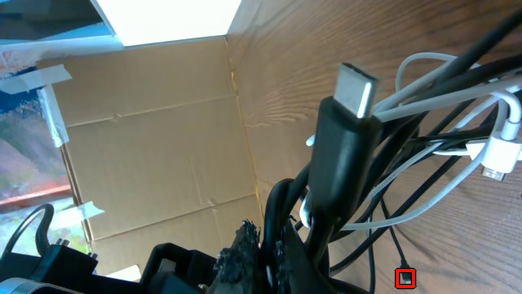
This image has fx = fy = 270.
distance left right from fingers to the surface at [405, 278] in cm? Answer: The side offset from the fingertips to the surface at [405, 278] works out to 19.1 cm to the right.
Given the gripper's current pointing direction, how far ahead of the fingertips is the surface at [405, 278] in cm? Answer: The axial distance from the jaws to the surface at [405, 278] is 16.9 cm.
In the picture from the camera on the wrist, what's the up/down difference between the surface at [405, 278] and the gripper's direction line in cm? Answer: The gripper's vertical error to the surface at [405, 278], expressed in its own frame, is 22.9 cm down.
